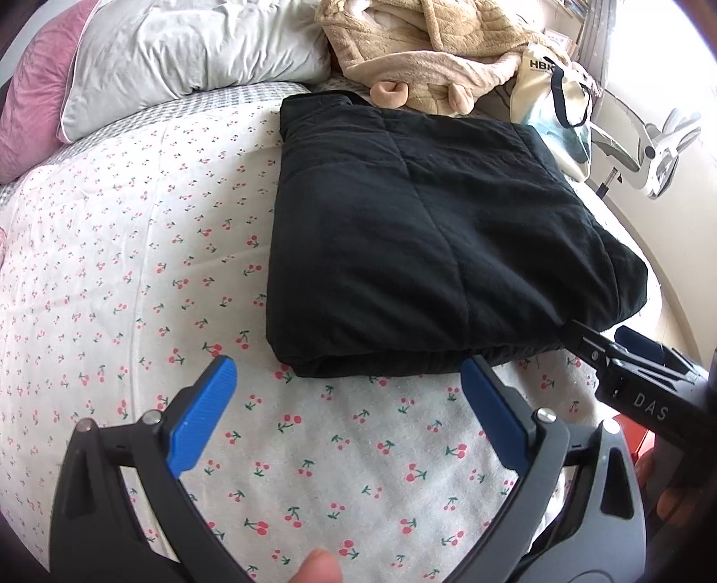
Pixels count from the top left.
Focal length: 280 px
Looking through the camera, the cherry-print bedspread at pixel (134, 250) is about two hundred fifty-four millimetres away.
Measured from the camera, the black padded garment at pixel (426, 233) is one hundred sixty-three millimetres away.
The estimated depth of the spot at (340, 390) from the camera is one hundred ninety-three millimetres.
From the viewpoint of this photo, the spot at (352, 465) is one hundred fifty-five millimetres away.
